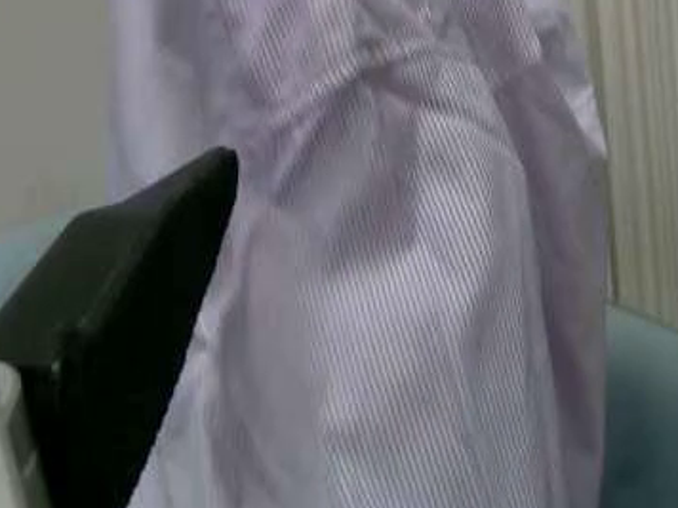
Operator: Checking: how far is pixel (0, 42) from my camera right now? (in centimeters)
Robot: 63.1
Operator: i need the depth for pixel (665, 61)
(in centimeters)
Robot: 72.9
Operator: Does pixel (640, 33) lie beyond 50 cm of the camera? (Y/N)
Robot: Y
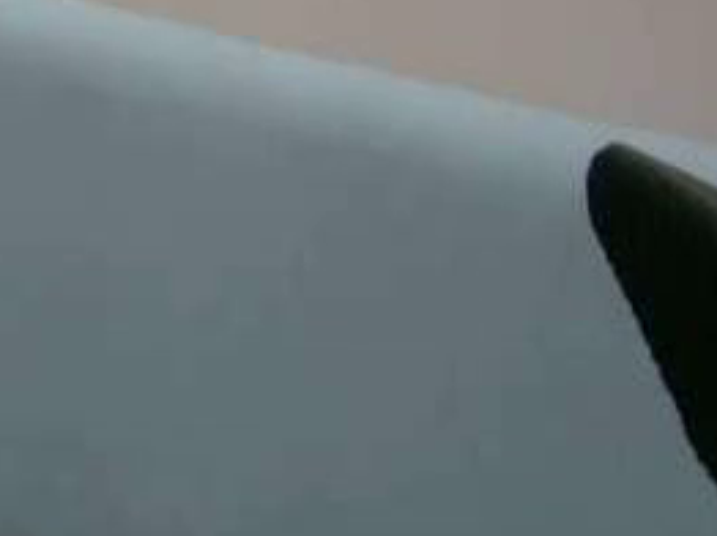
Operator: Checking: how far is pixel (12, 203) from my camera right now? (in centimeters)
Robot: 70.0
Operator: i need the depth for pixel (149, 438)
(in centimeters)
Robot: 72.9
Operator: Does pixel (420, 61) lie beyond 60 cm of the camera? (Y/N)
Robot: Y
